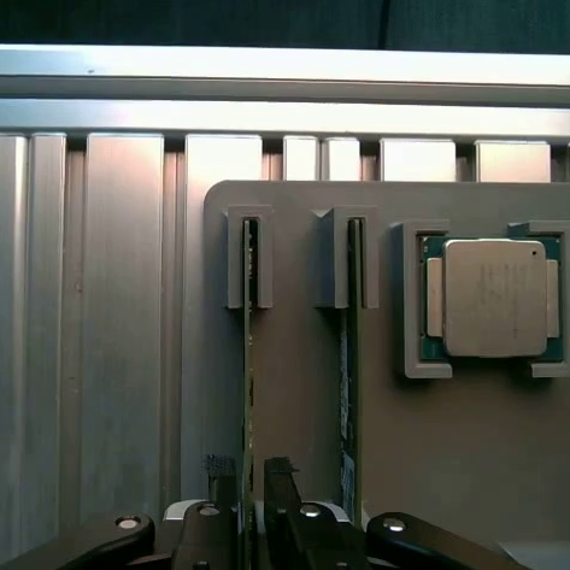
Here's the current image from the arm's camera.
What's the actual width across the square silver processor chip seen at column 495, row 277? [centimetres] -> about 3.8 centimetres
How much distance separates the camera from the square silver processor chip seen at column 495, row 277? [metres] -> about 0.171 metres
